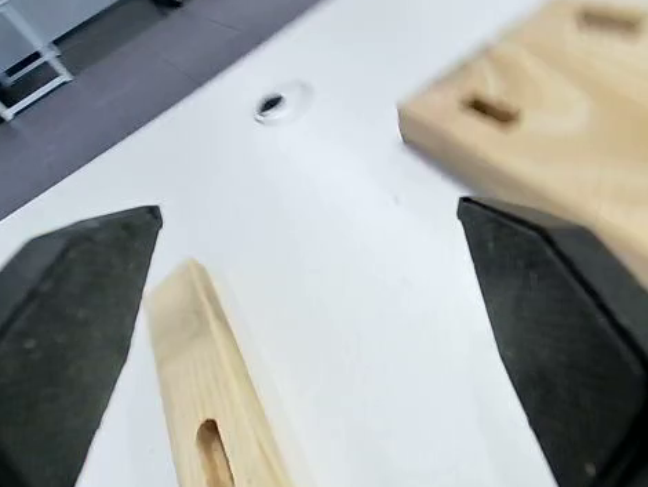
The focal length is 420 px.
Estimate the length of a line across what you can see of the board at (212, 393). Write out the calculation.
Real size ≈ 4.1 cm
Endpoints: (166, 412), (249, 380)
Apparent size = sqrt((249 - 166)^2 + (412 - 380)^2) = 89 px
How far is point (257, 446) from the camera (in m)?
0.168
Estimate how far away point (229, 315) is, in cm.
24.1
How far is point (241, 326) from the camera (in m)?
0.232
